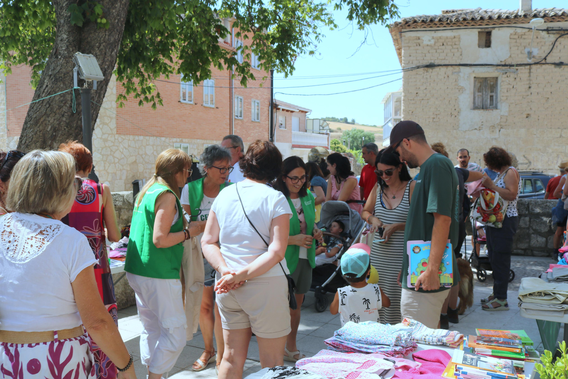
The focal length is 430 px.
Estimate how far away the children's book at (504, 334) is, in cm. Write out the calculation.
Endpoints: (475, 329), (533, 341)
True size ≈ 33.9 cm
Size in pixels = √((533 − 475)² + (341 − 329)²) = 59 px
Depth = focal length × true size ÷ size in pixels = 430 × 33.9 ÷ 59 = 247.1 cm
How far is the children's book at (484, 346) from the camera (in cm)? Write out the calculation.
Endpoints: (468, 338), (522, 351)
True size ≈ 30.2 cm
Size in pixels = √((522 − 468)² + (351 − 338)²) = 56 px
Depth = focal length × true size ÷ size in pixels = 430 × 30.2 ÷ 56 = 231.9 cm
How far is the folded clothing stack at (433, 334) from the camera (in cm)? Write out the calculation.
Endpoints: (395, 325), (460, 342)
True size ≈ 38.5 cm
Size in pixels = √((460 − 395)² + (342 − 325)²) = 67 px
Depth = focal length × true size ÷ size in pixels = 430 × 38.5 ÷ 67 = 247.1 cm
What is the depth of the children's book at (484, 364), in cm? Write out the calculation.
Endpoints: (452, 356), (515, 369)
True size ≈ 31.1 cm
Size in pixels = √((515 − 452)² + (369 − 356)²) = 64 px
Depth = focal length × true size ÷ size in pixels = 430 × 31.1 ÷ 64 = 209.0 cm
